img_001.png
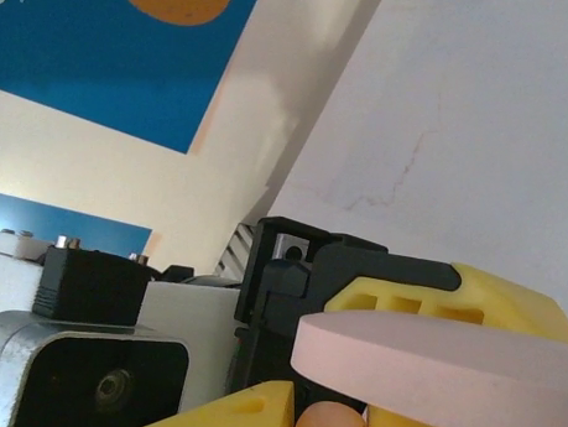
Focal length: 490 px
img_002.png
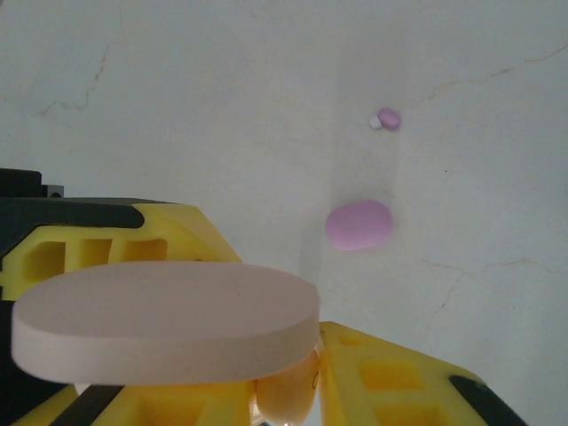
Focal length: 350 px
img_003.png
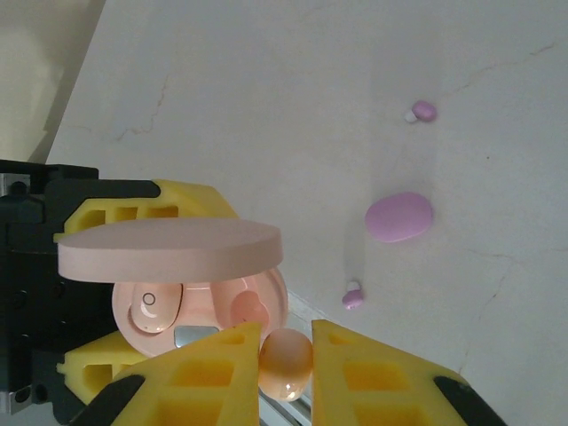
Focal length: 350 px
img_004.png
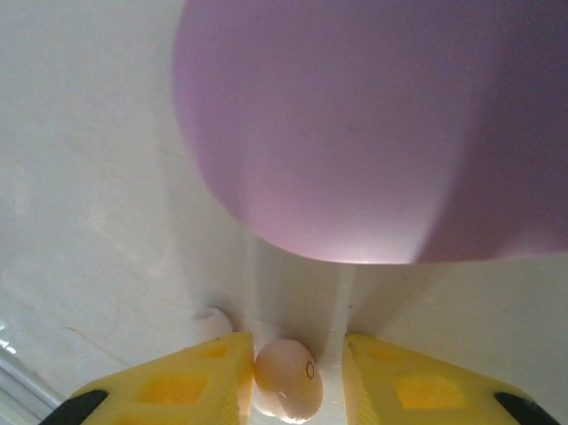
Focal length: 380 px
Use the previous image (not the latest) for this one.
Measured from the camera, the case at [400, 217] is 0.312 m away.
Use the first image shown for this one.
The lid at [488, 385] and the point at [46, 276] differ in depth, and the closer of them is the lid at [488, 385].
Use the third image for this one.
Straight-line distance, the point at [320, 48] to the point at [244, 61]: 0.098 m.
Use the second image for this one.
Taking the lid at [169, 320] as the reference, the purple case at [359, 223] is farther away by 0.249 m.
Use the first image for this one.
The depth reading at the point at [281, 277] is 0.134 m.
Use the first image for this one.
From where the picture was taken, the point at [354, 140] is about 0.600 m away.
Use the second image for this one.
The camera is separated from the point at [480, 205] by 0.306 m.
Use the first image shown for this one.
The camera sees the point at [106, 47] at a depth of 0.585 m.
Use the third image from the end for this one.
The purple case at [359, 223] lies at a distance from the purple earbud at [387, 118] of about 0.100 m.
